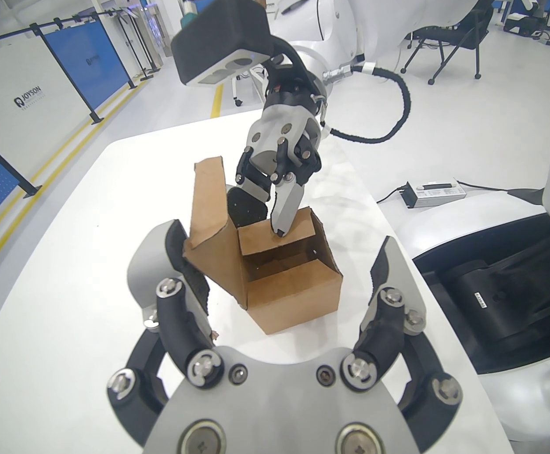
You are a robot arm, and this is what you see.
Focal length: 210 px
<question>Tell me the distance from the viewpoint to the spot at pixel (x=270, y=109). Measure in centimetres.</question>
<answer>~20.8cm.</answer>
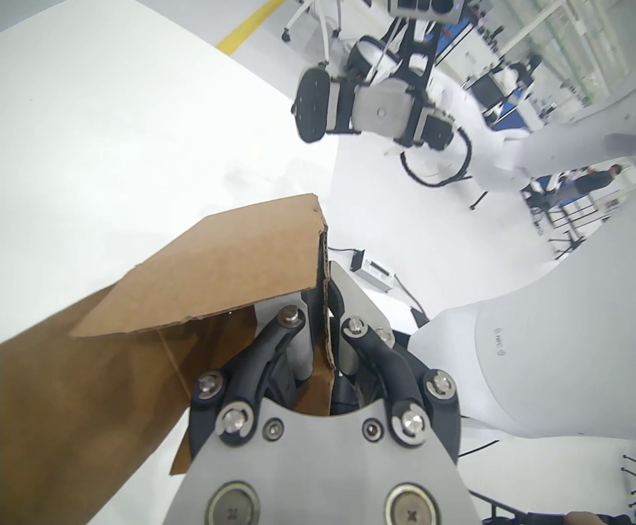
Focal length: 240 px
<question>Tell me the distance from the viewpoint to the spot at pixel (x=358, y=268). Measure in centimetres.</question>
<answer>~127.8cm.</answer>
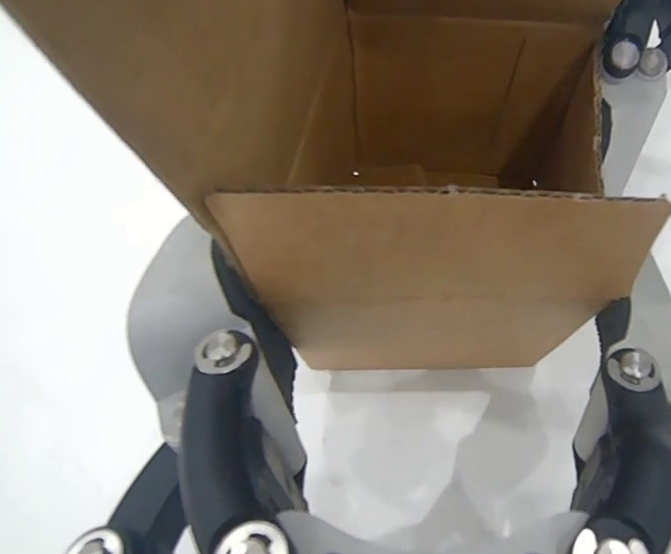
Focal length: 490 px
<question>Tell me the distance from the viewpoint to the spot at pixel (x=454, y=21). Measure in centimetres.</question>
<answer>~11.0cm.</answer>
